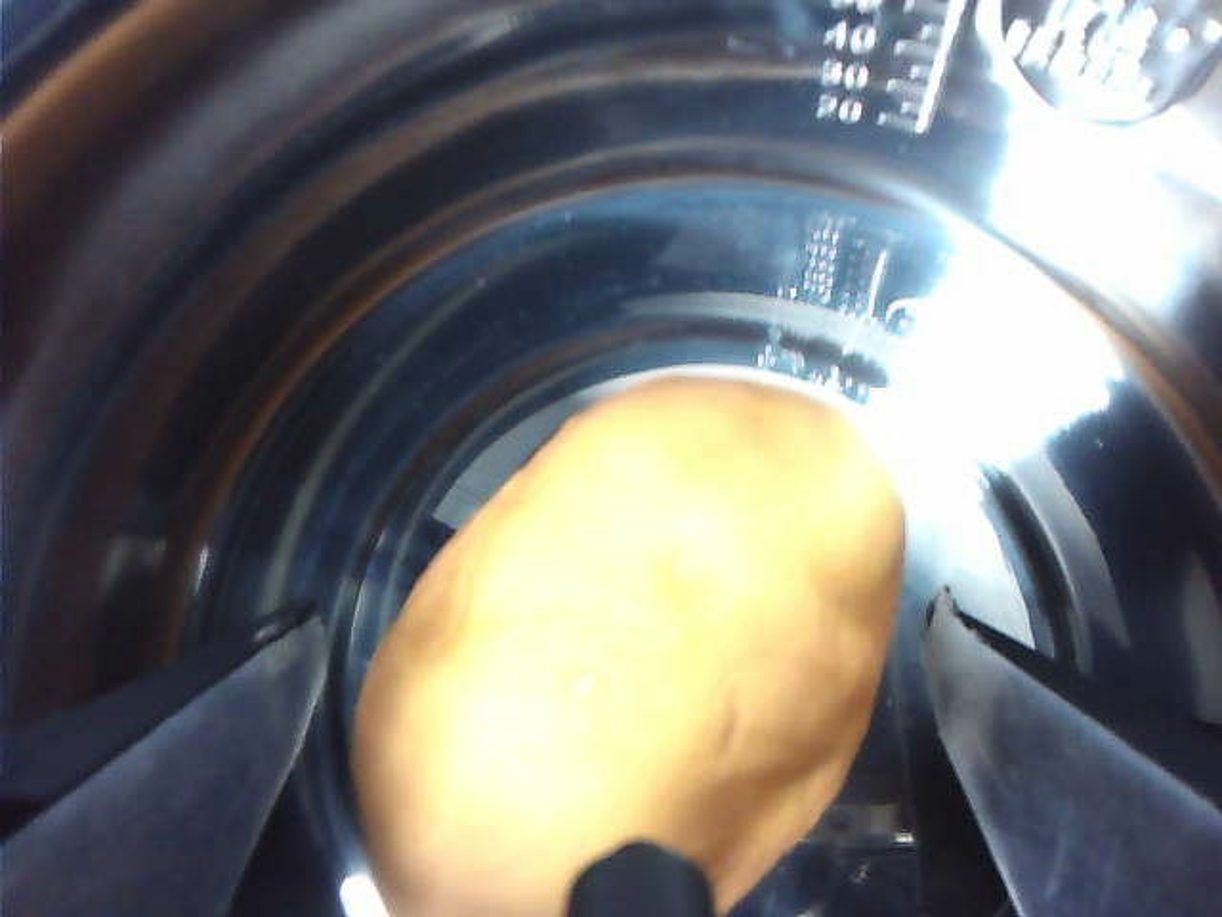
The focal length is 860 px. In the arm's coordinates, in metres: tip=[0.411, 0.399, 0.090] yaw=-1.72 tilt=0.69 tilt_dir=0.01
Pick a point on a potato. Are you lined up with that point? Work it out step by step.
Potato: pixel (638, 631)
Spot straight below the gripper: (625, 621)
Error right in the picture ≈ 0.007 m
Error up in the picture ≈ -0.006 m
Picture right, in the arm's axes = (cos(yaw), sin(yaw)) = (cos(-1.72), sin(-1.72)) = (-0.149, -0.989)
Picture up, in the arm's axes = (-sin(yaw), cos(yaw)) = (0.989, -0.149)
Move = error right * picture right + error up * picture up = 0.007 * (-0.149, -0.989) + (-0.006) * (0.989, -0.149) = (-0.007, -0.006) m
Goal = tip + move = (0.411, 0.399) + (-0.007, -0.006) = (0.404, 0.393) m
Length of the move = sqrt((-0.007)^2 + (-0.006)^2) = 0.009 m
Lined up (within 0.02 m)? 0.009 < 0.02, so yes
